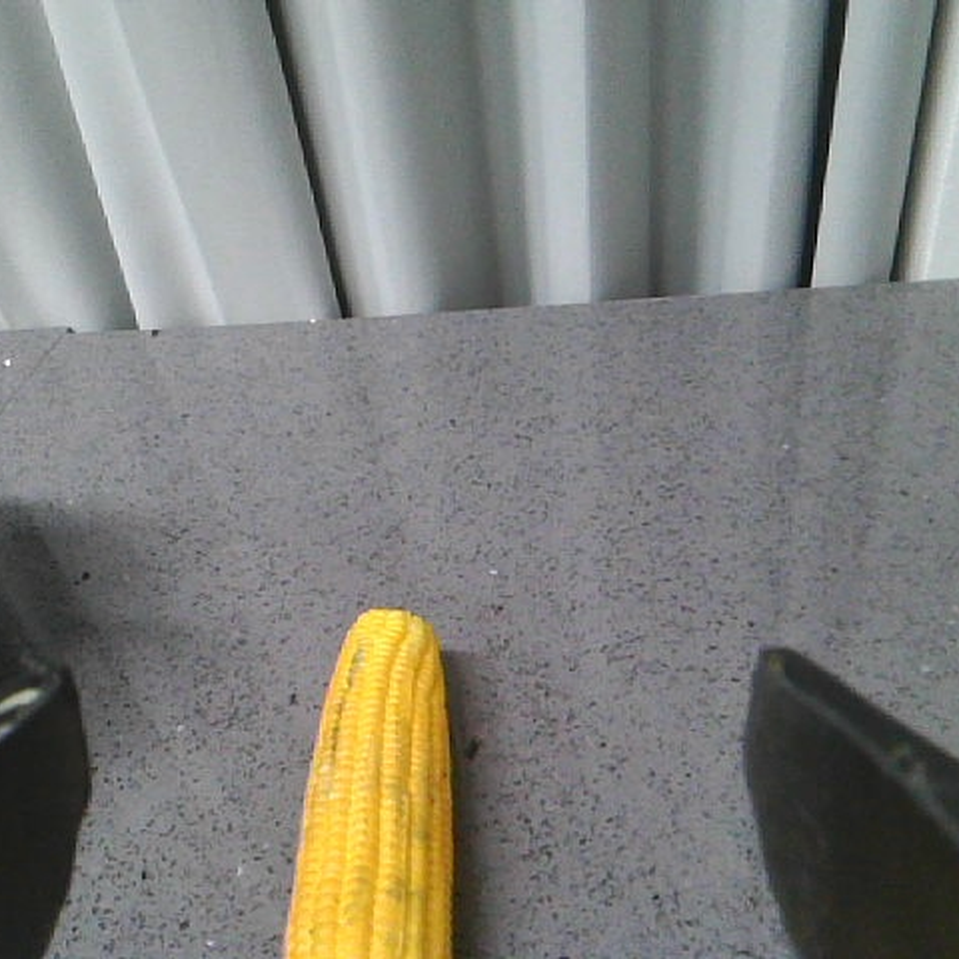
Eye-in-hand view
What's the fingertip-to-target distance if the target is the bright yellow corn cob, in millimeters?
About 200 millimetres from the bright yellow corn cob.
